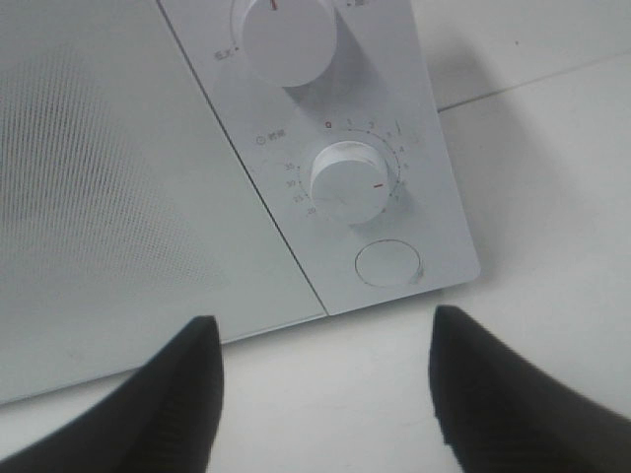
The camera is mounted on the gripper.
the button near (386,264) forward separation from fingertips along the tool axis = 0.137m
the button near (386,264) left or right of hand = Right
